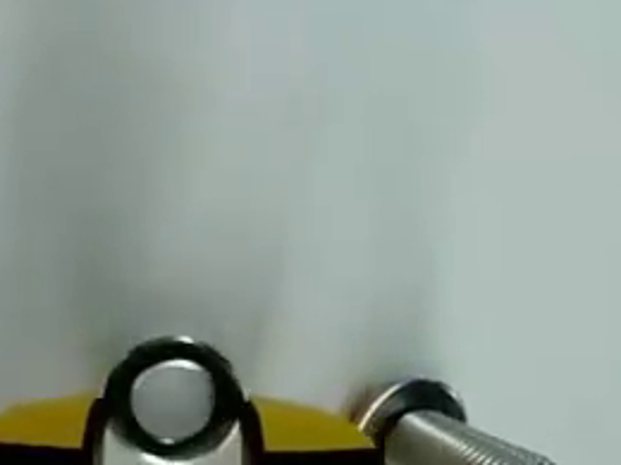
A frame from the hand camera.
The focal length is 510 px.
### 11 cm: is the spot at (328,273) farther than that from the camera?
Yes.

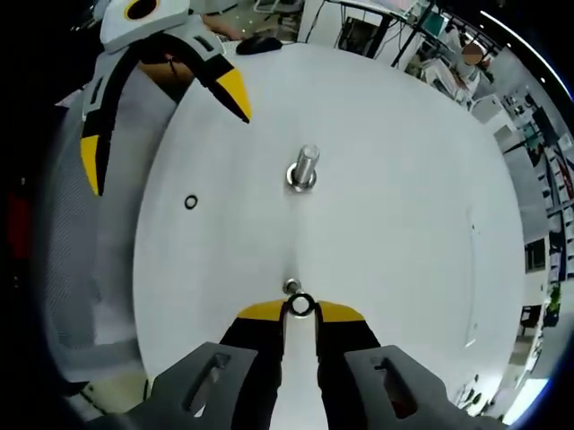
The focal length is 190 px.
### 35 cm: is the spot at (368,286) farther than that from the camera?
No.

